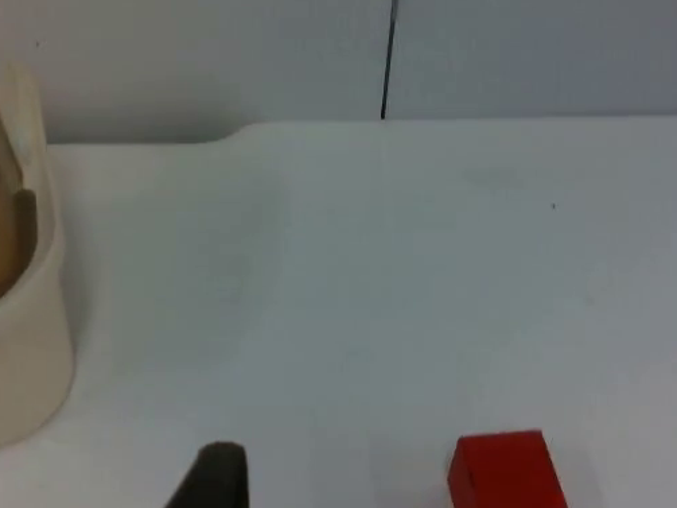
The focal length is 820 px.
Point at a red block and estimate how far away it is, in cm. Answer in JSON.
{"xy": [508, 492], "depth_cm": 45.5}
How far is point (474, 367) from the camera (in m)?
0.57
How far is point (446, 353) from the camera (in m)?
0.58
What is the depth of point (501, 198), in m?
0.69
